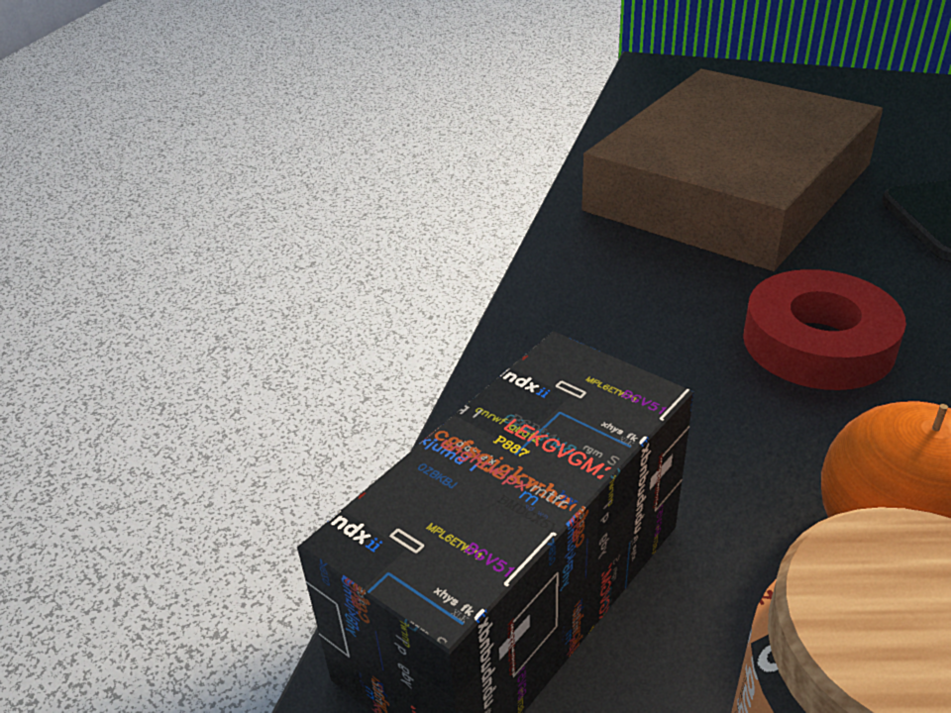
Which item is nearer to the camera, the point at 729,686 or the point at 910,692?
the point at 910,692

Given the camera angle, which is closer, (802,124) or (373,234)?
(802,124)

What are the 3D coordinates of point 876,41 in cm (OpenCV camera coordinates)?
(31.6, -24.9, 72.7)

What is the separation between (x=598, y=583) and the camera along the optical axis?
312 millimetres

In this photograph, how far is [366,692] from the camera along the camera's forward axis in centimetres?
29.7

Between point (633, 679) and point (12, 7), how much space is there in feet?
9.955

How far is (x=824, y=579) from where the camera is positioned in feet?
0.667

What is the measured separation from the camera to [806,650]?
0.190 meters

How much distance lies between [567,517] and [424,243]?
1566 millimetres

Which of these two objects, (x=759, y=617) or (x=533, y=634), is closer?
(x=759, y=617)

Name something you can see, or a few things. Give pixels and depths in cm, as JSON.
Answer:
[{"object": "box", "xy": [500, 536], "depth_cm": 26.9}]

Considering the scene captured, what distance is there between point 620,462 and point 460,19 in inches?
107.97

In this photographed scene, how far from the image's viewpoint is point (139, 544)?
1.242m

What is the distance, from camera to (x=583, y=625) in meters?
0.316

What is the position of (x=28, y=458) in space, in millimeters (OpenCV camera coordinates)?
(-670, 154, 1382)

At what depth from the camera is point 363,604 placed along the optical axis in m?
0.260

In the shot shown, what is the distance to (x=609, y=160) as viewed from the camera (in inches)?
20.52

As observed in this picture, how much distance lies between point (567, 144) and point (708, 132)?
5.313 ft
